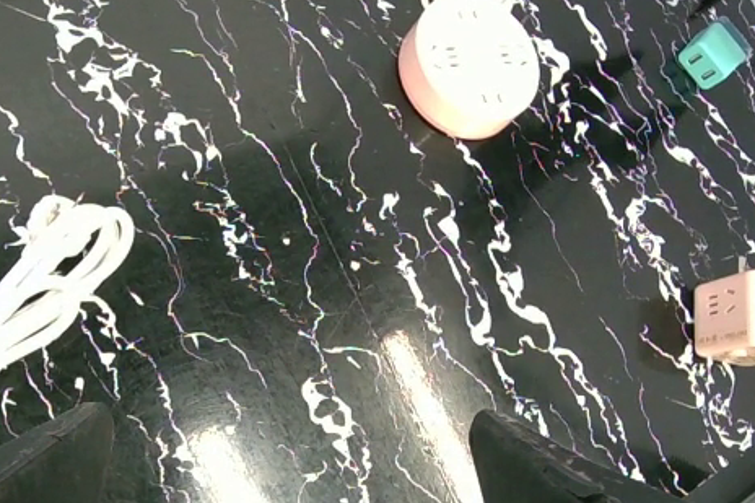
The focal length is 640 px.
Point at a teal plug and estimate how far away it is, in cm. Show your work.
Pixel: (718, 51)
Endpoints: (697, 34), (730, 72)
Size in pixels = √((730 - 697)² + (72 - 34)²) = 50 px
Physical size ≈ 4.3 cm
Depth = focal length × physical size / size in pixels = 640 × 4.3 / 50 = 55.0 cm
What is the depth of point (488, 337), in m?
0.44
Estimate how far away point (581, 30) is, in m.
0.53
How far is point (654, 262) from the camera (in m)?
0.50
